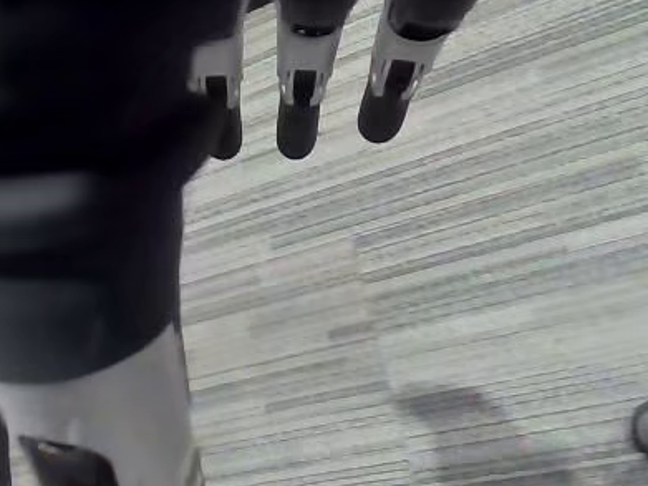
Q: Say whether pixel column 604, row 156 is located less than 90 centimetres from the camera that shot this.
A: yes
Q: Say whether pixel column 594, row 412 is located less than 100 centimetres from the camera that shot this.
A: yes
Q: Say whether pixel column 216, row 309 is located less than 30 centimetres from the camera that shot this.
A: no
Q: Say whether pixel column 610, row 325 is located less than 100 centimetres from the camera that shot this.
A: yes
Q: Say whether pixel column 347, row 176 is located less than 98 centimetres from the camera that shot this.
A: yes
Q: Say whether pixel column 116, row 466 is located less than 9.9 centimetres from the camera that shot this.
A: yes
